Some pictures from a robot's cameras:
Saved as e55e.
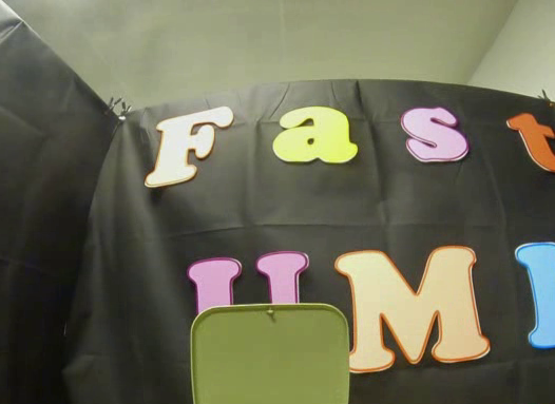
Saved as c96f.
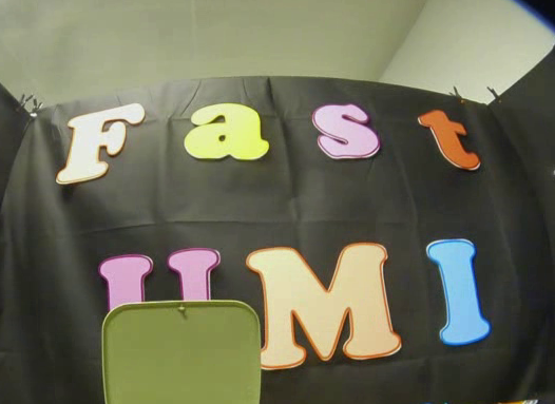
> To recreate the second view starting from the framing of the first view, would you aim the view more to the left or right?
right
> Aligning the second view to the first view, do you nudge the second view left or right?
right
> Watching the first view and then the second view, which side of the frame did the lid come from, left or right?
right
